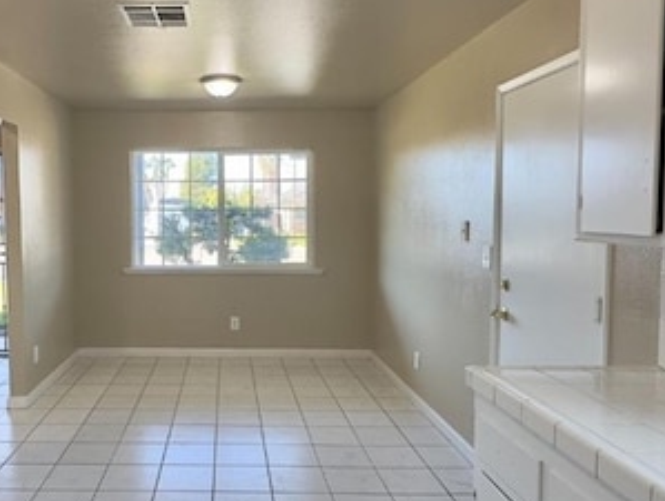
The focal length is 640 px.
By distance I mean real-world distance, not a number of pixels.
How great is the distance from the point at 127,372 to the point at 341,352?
6.89ft

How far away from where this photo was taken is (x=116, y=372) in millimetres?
5520

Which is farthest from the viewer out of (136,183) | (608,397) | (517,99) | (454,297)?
(136,183)

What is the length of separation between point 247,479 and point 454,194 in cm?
213

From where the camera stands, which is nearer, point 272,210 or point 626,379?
point 626,379

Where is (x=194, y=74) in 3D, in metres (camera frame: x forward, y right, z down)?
(4.46, -1.00, -1.25)

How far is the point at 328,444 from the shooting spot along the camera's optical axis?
4.08 metres

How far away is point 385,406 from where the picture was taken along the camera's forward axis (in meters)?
4.94

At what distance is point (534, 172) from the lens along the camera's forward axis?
3.18 m

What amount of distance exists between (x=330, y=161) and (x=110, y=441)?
3.49m

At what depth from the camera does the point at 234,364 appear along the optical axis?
6.01 meters

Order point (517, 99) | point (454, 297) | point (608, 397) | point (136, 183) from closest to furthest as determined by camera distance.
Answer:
point (608, 397) < point (517, 99) < point (454, 297) < point (136, 183)

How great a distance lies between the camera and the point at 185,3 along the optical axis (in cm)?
288

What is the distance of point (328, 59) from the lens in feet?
13.8

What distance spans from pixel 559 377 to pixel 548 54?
1524 millimetres

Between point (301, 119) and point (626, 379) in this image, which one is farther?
point (301, 119)

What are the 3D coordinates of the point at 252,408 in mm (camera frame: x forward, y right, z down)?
(4731, -623, 1165)

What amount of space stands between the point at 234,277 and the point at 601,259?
13.4 ft

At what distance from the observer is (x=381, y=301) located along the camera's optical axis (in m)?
6.13

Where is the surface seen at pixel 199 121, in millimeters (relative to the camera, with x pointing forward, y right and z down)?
(6042, -1312, -1241)

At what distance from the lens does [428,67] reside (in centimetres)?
460

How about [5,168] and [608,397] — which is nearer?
[608,397]

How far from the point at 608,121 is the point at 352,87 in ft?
11.4
